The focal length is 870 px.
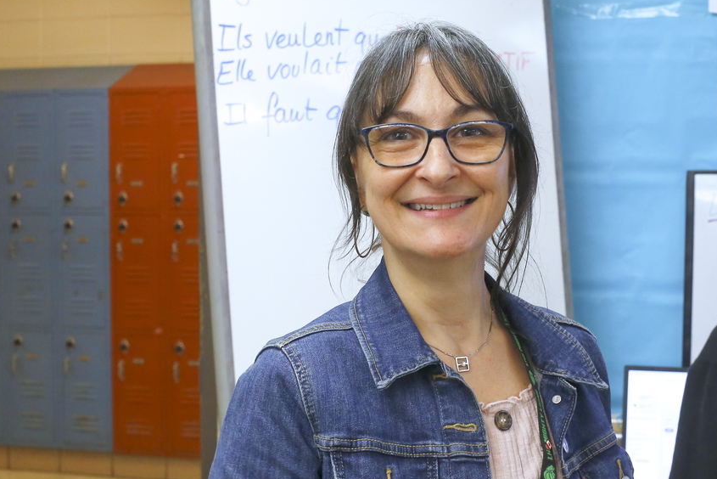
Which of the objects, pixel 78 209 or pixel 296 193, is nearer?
pixel 296 193

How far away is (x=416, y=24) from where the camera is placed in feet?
2.84

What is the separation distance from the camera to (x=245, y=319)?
5.32ft

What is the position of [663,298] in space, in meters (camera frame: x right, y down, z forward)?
(0.70, 0.13, 1.93)

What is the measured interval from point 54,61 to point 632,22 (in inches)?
150

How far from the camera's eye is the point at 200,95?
163 cm

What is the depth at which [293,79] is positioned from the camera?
5.45 ft

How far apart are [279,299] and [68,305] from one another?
339 centimetres

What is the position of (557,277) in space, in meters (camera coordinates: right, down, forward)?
(0.41, 0.08, 1.74)

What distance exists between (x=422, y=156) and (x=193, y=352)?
3908 mm

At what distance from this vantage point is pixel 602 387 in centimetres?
94

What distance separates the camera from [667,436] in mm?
1779

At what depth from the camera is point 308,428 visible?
2.57 feet

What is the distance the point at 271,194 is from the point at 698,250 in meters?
0.96

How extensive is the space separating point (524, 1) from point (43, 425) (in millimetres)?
3906

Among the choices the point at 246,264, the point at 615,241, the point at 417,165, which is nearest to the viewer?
the point at 417,165

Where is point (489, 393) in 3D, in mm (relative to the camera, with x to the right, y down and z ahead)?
(134, 158, 883)

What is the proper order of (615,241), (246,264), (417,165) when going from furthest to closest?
(615,241), (246,264), (417,165)

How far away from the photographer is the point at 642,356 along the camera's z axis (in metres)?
1.95

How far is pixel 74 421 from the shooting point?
15.5ft

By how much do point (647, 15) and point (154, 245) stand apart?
3193 mm

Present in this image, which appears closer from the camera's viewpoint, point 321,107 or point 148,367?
point 321,107

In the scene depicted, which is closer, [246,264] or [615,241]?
[246,264]
